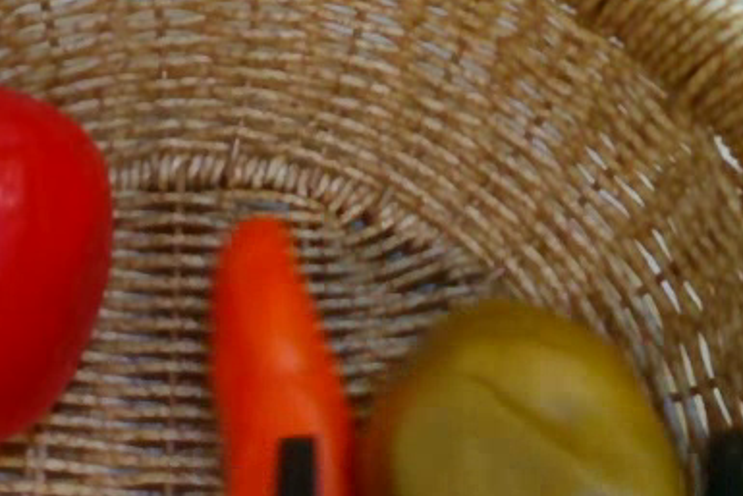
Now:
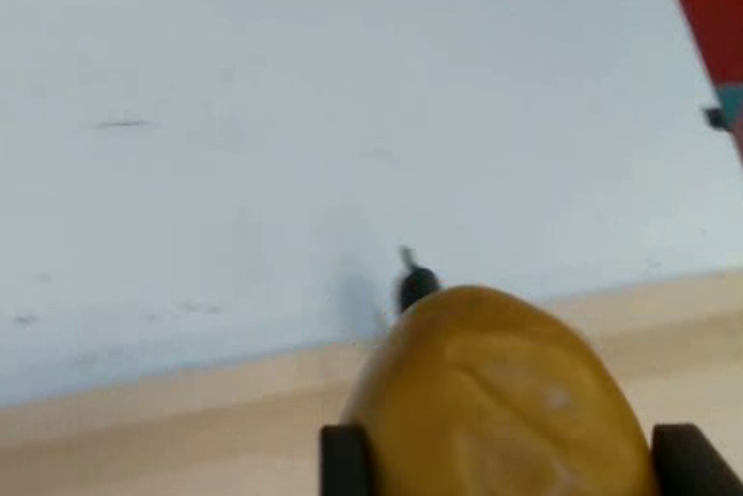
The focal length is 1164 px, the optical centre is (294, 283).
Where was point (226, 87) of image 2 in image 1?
out of view
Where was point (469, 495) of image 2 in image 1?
moved
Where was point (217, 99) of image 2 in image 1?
out of view
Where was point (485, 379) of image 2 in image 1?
moved
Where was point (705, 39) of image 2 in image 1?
out of view
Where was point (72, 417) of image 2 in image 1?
out of view
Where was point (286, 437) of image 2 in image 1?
out of view
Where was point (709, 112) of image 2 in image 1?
out of view
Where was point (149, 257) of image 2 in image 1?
out of view
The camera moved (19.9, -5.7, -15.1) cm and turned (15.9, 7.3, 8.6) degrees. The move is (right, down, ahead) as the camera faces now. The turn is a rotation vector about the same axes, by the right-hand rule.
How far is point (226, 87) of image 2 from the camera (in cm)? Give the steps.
In image 1: out of view, so can't triangulate
Depth ≈ 58.3 cm
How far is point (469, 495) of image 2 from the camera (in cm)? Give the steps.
In image 1: it moved, so can't triangulate
Depth ≈ 16.4 cm
